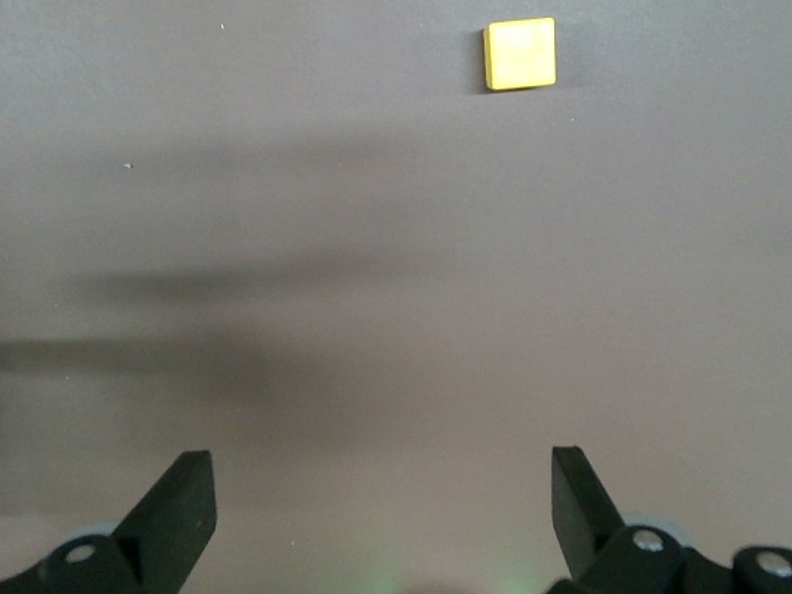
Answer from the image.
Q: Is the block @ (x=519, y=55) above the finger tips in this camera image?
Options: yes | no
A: yes
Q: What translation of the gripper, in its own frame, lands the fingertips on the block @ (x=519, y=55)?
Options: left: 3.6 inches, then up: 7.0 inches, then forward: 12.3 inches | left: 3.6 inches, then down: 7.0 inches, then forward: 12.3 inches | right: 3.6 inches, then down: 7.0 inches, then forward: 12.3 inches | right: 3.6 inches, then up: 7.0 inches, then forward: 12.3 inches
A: right: 3.6 inches, then up: 7.0 inches, then forward: 12.3 inches
